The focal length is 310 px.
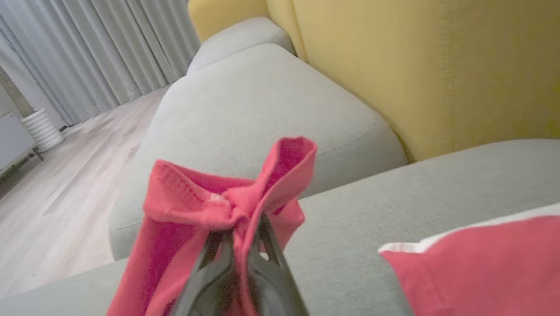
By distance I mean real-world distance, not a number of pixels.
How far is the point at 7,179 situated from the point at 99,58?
5.077ft

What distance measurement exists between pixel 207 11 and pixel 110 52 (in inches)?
56.33

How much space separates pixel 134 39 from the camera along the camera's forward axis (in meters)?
3.207

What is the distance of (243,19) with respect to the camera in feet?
8.195

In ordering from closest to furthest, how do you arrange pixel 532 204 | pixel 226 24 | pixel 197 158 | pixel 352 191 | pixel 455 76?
pixel 532 204, pixel 352 191, pixel 455 76, pixel 197 158, pixel 226 24

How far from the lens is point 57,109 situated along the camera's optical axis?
11.051ft

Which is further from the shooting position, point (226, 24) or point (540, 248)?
point (226, 24)

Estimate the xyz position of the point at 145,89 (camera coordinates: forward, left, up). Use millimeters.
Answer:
(3423, 1510, 773)

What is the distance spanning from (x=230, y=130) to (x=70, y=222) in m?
1.202

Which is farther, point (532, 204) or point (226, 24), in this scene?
point (226, 24)

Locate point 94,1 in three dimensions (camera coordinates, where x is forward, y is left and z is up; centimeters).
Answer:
(300.6, 182.0, 154.6)

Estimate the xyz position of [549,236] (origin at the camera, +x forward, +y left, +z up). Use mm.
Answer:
(183, -149, -44)

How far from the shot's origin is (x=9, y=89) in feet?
8.492

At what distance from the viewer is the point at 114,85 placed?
11.026ft

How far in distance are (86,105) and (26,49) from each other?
789 millimetres

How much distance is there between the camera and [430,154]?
1.675ft

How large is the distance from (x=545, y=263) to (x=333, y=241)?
5.77 inches

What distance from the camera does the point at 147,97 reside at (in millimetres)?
3266

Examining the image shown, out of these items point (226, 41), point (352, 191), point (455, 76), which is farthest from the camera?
point (226, 41)

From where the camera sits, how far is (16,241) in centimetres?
134.7

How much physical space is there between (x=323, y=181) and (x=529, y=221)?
31.5 centimetres

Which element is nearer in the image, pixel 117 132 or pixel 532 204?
pixel 532 204

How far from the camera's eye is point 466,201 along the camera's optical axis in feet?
0.962
